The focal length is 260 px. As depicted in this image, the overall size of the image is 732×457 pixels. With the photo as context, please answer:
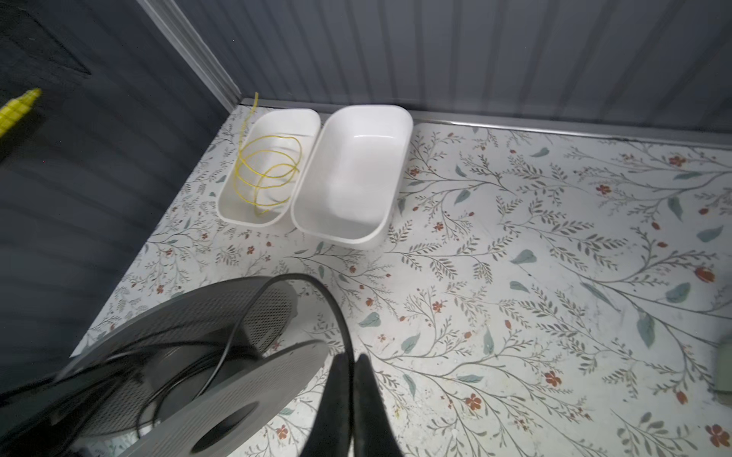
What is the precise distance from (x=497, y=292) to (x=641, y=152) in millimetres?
277

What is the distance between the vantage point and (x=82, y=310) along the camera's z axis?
0.559 meters

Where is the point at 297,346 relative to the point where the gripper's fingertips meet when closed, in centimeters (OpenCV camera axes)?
(-4.1, 3.7, 9.9)

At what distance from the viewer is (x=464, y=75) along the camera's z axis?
0.435m

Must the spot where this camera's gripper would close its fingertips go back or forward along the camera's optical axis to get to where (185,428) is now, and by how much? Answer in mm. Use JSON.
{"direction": "forward", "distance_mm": 60}

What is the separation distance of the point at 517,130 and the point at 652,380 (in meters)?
0.346

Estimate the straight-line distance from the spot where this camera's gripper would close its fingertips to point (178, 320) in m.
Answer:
0.155

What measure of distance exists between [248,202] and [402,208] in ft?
1.030

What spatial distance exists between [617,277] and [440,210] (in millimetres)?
222

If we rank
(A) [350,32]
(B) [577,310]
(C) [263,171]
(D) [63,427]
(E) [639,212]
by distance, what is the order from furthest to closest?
(C) [263,171] > (A) [350,32] > (E) [639,212] > (B) [577,310] > (D) [63,427]

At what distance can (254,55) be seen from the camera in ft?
1.943

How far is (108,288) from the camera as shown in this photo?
592mm

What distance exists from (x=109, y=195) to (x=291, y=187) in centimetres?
40.5

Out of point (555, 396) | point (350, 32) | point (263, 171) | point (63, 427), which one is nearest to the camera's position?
point (63, 427)

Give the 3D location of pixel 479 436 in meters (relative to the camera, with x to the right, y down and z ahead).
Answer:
(0.143, 0.225, 0.287)

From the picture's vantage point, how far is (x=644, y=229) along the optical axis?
0.320 metres

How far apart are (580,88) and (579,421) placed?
41.0 centimetres

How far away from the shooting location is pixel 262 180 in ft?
1.806

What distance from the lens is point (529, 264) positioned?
34.2cm

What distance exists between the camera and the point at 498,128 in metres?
0.445

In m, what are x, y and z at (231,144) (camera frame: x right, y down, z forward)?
(-0.300, -0.181, 0.638)

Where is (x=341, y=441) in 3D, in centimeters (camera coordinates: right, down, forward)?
(-0.2, 4.6, 5.7)

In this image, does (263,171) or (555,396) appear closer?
(555,396)

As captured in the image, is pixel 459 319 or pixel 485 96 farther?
pixel 485 96

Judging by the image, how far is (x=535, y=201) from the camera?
373mm

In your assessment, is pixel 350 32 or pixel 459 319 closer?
pixel 459 319

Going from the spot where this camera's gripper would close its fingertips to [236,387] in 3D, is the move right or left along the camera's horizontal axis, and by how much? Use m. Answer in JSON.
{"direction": "left", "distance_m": 0.074}
